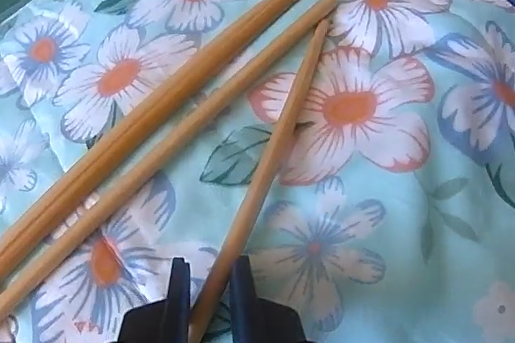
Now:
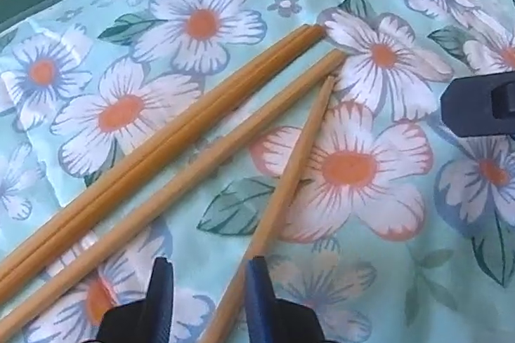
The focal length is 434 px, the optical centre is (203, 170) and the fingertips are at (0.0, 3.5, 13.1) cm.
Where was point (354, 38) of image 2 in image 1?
out of view
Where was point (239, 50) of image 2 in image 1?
[233, 6]
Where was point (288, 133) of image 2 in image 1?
[285, 79]
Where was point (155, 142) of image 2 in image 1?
[153, 99]
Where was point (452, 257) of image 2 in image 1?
[467, 185]
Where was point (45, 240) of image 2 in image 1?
[48, 206]
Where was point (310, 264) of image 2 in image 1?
[314, 205]
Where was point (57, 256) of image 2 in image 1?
[61, 220]
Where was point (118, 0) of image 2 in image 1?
out of view
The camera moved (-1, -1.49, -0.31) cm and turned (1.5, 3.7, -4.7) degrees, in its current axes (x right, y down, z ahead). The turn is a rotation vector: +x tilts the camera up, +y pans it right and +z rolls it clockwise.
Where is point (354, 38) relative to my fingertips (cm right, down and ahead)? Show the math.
Match in image 1: out of view, so can't triangulate
Depth by eye ≈ 19.7 cm
Right of the camera ≈ 7.4 cm
Down from the camera ≈ -6.5 cm
Offset = (right, down, depth) - fingertips = (7.4, -6.5, 19.7) - (0.0, 3.5, 13.1) = (7.4, -10.0, 6.6) cm
Is that point where the fingertips would close? no
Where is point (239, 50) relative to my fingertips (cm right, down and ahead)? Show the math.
Match in image 1: (233, 6)
Lens distortion: too large to triangulate
Depth by eye ≈ 20.2 cm
Right of the camera ≈ 1.8 cm
Down from the camera ≈ -5.8 cm
Offset = (right, down, depth) - fingertips = (1.8, -5.8, 20.2) - (0.0, 3.5, 13.1) = (1.8, -9.3, 7.1) cm
Is that point where the fingertips would close? no
